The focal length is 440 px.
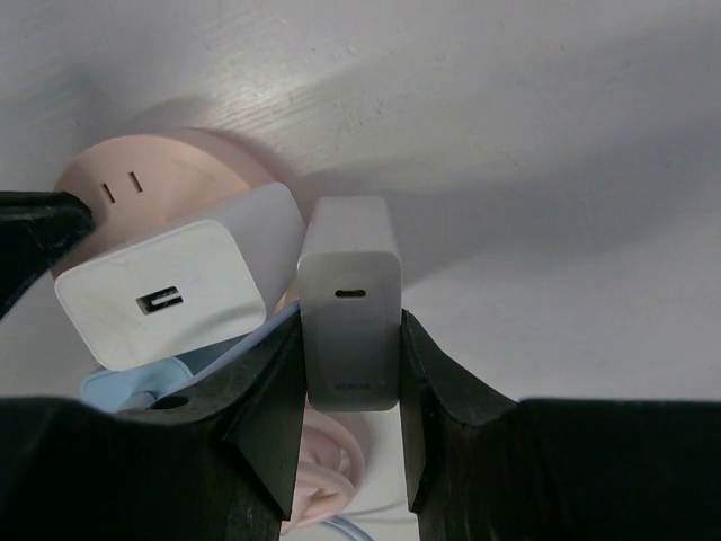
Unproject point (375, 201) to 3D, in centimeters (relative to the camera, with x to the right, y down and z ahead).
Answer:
(0.2, -2.5, 16.6)

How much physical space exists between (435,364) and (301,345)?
0.046 metres

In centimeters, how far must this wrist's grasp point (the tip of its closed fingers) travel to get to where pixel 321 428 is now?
9.2

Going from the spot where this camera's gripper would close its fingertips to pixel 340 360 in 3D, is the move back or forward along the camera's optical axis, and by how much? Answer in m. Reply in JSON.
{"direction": "back", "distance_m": 0.020}

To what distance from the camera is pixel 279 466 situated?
0.104 m

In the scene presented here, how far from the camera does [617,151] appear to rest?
0.547 ft

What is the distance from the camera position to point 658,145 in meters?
0.165

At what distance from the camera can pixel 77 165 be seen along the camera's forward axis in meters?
0.162

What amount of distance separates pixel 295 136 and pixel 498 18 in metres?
0.086

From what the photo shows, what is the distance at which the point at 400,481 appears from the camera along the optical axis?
0.234m

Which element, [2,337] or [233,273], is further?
[2,337]

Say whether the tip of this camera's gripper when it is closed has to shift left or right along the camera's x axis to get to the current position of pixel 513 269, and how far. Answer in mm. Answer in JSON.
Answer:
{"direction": "right", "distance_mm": 66}

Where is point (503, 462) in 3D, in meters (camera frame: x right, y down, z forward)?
(0.013, 0.019, 0.043)

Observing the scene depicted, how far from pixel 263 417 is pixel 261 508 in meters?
0.019

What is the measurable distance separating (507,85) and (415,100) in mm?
34

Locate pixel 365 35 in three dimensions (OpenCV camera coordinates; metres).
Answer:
(-0.001, -0.085, 0.162)

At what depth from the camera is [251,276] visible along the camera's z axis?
10.8 centimetres

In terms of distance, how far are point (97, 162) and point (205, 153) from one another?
0.140 feet

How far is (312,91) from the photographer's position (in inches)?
6.71

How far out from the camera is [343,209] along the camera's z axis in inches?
6.08

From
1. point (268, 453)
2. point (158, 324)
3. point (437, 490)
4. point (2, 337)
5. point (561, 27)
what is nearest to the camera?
point (437, 490)

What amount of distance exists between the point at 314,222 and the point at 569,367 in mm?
137

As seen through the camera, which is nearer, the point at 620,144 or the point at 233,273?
the point at 233,273

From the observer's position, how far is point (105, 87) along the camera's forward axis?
0.177 m

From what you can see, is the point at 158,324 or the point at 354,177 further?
the point at 354,177

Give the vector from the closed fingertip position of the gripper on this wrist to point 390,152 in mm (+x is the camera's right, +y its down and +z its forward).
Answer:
(14, -64, 26)

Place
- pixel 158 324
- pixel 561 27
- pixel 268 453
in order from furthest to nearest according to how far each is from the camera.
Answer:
1. pixel 561 27
2. pixel 158 324
3. pixel 268 453
